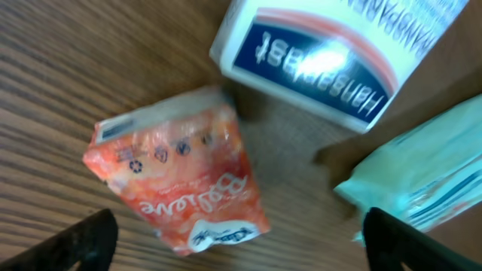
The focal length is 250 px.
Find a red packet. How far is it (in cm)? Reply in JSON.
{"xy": [166, 155], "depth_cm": 8.3}
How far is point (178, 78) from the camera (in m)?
0.10
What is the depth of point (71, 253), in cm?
7.0
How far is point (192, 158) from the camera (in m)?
0.09
